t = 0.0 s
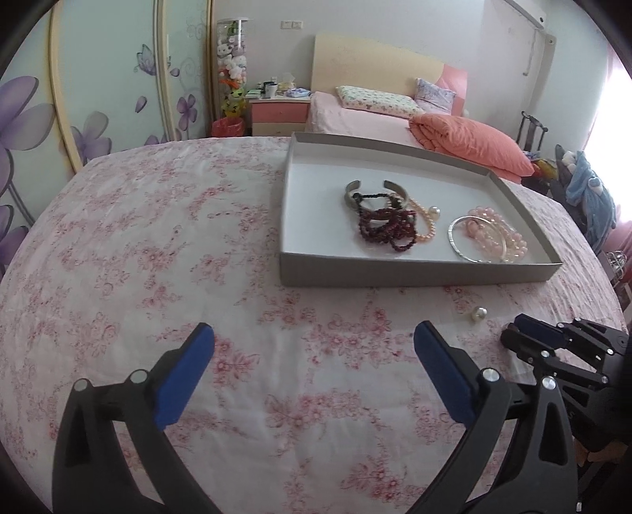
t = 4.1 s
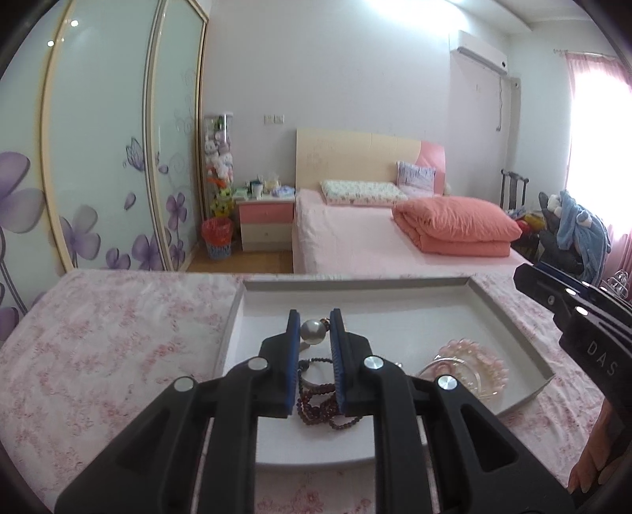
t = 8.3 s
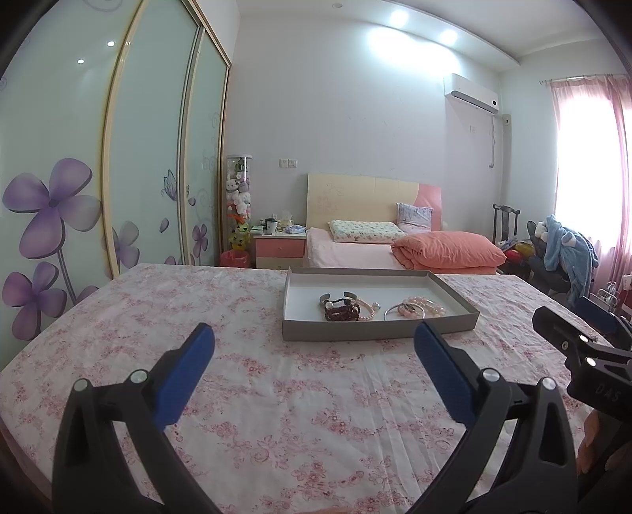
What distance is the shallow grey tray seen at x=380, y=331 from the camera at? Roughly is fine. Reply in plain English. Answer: The range from the camera to the shallow grey tray seen at x=380, y=331 is 13 in.
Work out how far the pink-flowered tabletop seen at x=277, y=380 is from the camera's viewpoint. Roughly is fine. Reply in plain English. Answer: The distance from the camera to the pink-flowered tabletop seen at x=277, y=380 is 10 in.
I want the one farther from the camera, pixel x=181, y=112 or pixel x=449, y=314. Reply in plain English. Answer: Comparing pixel x=449, y=314 and pixel x=181, y=112, the more distant object is pixel x=181, y=112.
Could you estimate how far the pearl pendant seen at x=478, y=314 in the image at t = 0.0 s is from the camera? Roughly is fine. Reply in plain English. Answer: From the lens, the pearl pendant seen at x=478, y=314 in the image at t = 0.0 s is about 6 in away.
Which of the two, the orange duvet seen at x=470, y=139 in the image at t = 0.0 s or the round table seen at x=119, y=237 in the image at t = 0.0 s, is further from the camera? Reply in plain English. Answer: As for the orange duvet seen at x=470, y=139 in the image at t = 0.0 s and the round table seen at x=119, y=237 in the image at t = 0.0 s, the farther away is the orange duvet.
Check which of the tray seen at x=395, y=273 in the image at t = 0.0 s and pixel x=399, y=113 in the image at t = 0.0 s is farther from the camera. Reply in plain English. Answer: Depth comparison of the tray seen at x=395, y=273 in the image at t = 0.0 s and pixel x=399, y=113 in the image at t = 0.0 s: the farther is pixel x=399, y=113 in the image at t = 0.0 s.
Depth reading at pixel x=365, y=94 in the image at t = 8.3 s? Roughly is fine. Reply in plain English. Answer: Measured from the camera, pixel x=365, y=94 in the image at t = 8.3 s is 81 in away.
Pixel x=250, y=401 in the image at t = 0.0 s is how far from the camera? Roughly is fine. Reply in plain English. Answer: The distance between the lens and pixel x=250, y=401 in the image at t = 0.0 s is 5 in.
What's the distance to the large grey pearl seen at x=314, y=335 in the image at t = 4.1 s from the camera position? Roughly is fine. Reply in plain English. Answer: The photo places the large grey pearl seen at x=314, y=335 in the image at t = 4.1 s at a depth of 5 in.
